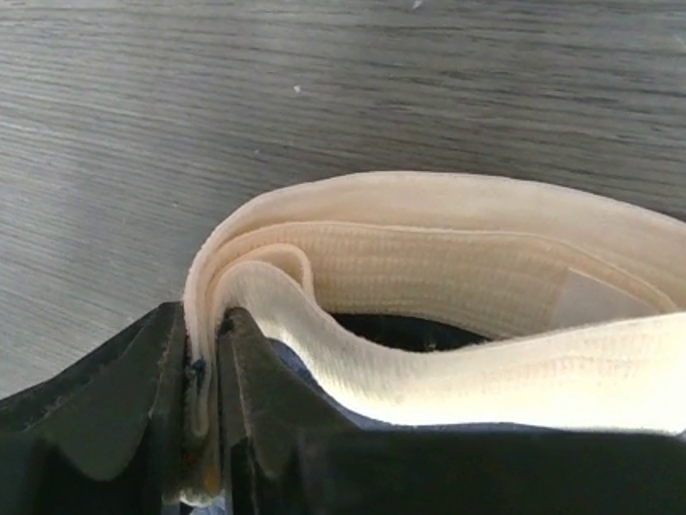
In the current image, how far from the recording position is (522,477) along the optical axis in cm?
3.6

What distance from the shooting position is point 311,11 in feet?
0.459

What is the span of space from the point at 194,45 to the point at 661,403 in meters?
0.119

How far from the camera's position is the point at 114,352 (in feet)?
0.360

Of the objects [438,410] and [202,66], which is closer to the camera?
[438,410]

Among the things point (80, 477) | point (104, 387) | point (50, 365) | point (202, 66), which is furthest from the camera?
point (50, 365)

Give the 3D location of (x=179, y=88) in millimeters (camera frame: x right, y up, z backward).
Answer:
(-40, 41, -164)

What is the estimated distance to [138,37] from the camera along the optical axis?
0.524 feet

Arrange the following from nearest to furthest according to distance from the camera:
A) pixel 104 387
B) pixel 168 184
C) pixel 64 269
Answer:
pixel 104 387, pixel 168 184, pixel 64 269

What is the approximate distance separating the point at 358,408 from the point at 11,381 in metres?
0.229

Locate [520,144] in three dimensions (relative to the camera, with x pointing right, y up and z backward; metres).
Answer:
(0.033, 0.022, -0.141)

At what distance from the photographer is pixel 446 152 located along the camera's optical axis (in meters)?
0.147

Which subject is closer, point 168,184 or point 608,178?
point 608,178

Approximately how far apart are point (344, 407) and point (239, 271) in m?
0.033

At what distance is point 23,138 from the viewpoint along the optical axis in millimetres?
198

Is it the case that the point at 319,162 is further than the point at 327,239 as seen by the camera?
Yes

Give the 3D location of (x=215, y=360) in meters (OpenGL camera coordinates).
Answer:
(-0.023, -0.019, -0.124)

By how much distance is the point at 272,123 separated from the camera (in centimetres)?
16.0

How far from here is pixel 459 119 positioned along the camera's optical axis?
142mm

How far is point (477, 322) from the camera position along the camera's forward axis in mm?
150

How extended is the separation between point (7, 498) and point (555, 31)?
11.8 cm

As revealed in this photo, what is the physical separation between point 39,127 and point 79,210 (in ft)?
0.096

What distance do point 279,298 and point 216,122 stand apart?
0.056 meters
